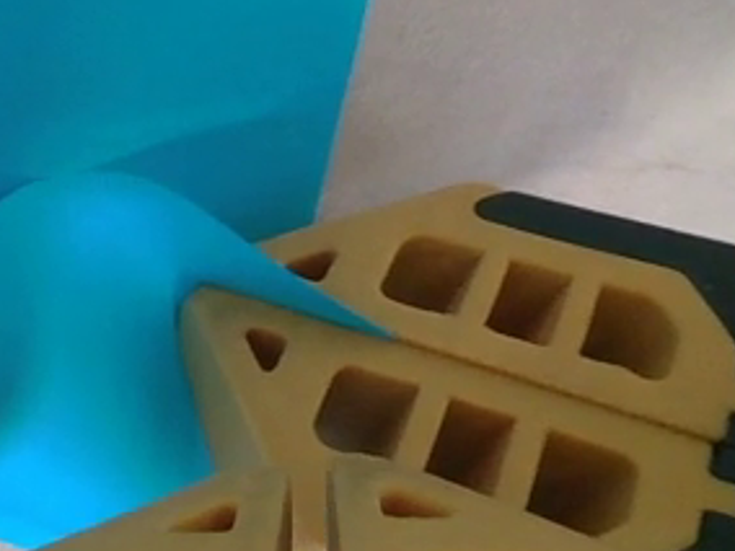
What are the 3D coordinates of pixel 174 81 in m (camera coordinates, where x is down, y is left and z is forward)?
(-0.022, 0.022, 0.113)

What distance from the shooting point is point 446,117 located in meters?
0.16

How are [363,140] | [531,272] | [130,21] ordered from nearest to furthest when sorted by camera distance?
1. [130,21]
2. [531,272]
3. [363,140]

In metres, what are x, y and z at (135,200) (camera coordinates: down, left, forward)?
(-0.009, 0.027, 0.116)

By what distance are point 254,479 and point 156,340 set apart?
0.04m

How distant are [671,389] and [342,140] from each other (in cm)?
5.5

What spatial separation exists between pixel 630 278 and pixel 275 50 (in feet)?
0.17

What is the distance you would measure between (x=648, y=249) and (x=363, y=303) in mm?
35

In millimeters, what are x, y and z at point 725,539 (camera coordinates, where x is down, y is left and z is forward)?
(25, -35, 105)

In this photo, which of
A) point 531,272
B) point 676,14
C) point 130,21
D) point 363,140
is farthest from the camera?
point 676,14

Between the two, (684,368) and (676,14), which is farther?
(676,14)

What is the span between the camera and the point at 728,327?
11.9cm

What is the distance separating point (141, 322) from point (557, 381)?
49 millimetres

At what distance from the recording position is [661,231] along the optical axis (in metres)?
0.13

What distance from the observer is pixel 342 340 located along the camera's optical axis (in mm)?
120

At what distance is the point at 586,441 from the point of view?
0.364 ft

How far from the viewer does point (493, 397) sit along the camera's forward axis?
0.377ft

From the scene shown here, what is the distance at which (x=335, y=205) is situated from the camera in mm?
149

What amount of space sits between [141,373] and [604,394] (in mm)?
54

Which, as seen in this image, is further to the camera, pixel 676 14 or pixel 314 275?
pixel 676 14

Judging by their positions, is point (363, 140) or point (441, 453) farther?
point (363, 140)

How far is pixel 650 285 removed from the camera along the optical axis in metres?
0.12

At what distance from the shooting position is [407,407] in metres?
0.12
